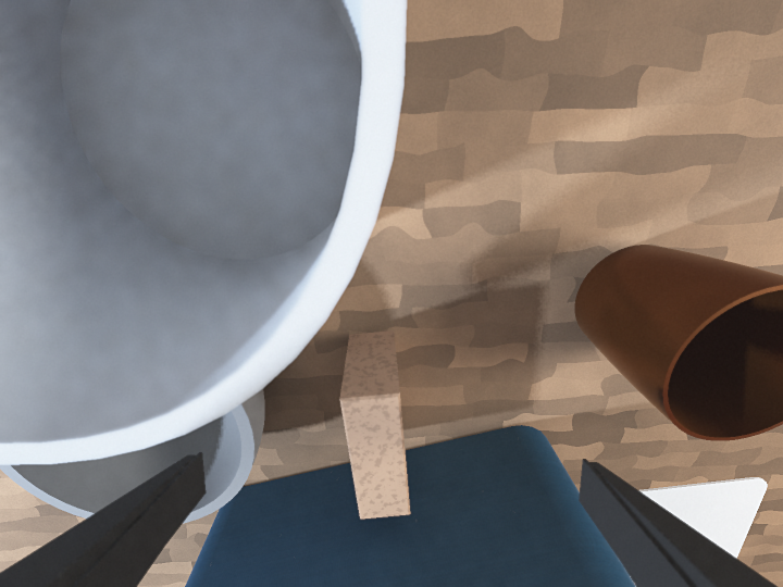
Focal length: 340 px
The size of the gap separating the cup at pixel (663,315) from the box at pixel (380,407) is 83 mm.
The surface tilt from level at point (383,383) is 90°.
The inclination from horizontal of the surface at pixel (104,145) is 0°.
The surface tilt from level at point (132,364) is 89°.
